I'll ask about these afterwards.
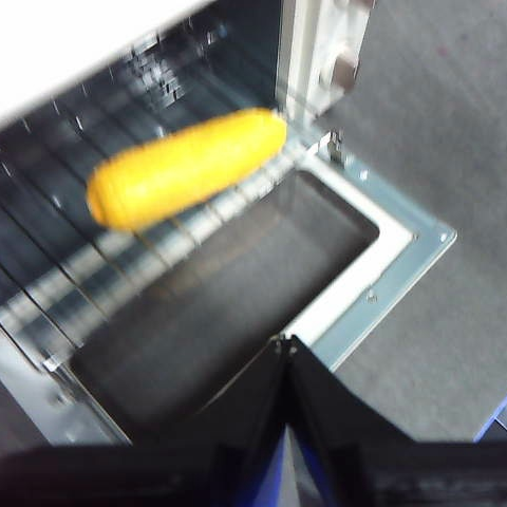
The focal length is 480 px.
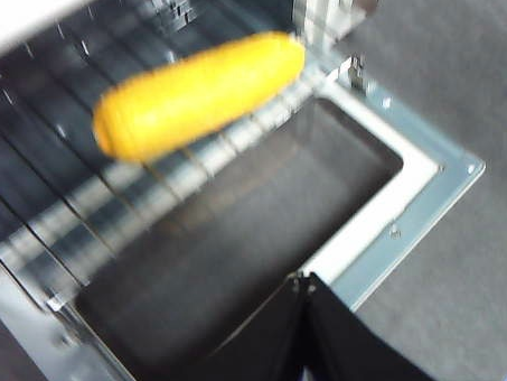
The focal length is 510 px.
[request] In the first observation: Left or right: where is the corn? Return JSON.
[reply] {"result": "left"}
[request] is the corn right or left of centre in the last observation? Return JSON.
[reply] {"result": "left"}
